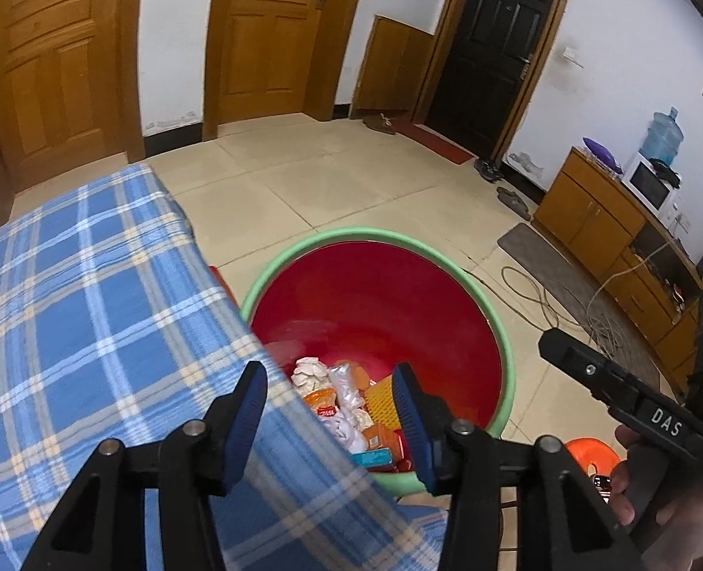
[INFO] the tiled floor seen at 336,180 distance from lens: 1.43 m.
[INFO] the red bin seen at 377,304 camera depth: 0.38 m.
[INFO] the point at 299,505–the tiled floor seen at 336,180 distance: 1.45 m.
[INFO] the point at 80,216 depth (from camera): 0.22 m.
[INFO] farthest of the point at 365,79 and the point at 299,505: The point at 365,79.
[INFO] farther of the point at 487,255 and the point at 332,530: The point at 487,255.
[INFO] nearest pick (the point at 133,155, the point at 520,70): The point at 133,155.
